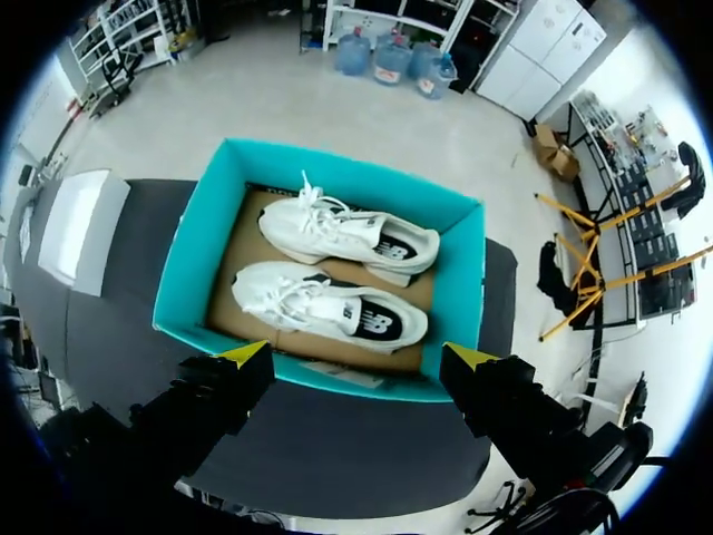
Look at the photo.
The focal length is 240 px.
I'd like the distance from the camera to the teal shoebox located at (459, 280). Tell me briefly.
I'd estimate 34.2 centimeters.
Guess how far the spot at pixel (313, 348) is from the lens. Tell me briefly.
Approximately 36.9 centimeters.
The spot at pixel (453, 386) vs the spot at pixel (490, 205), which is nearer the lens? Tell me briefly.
The spot at pixel (453, 386) is nearer.
